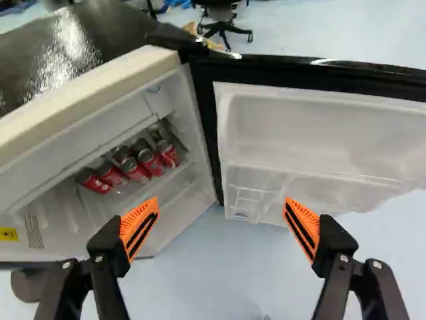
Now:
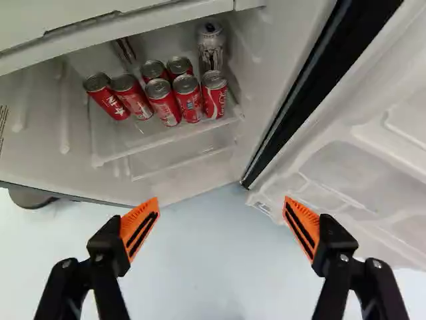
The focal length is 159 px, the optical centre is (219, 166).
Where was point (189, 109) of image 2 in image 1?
[154, 168]
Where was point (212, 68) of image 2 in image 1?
[161, 139]
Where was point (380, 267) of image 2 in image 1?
on the gripper
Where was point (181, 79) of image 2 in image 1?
[142, 153]
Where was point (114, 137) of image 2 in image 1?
[106, 206]
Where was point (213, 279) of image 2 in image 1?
[223, 292]
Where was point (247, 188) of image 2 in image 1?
[223, 205]
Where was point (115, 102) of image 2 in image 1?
[100, 182]
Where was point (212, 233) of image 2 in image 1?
[209, 253]
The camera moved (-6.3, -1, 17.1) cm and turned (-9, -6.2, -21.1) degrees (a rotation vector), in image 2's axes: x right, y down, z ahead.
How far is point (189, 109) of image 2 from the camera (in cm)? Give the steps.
In image 1: (154, 168)
Lens distortion: small
Without the rotation = (154, 168) rotated by (9, 6.2, 21.1) degrees = (180, 124)
Shift in y = 124 − 109 = 15 px
Pixels from centre = 124 − 166 = -42 px
Depth = (focal length × move down − pixels from centre × move ahead) ÷ shift = (159 × (-1) − (-42) × 17.1) ÷ 15 = (-159 − (-718.2)) ÷ 15 = 559.2 ÷ 15 = 37.3 cm
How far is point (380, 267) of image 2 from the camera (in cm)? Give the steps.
In image 1: it moves with the camera, so can't triangulate
Estimated depth ≈ 9.6 cm
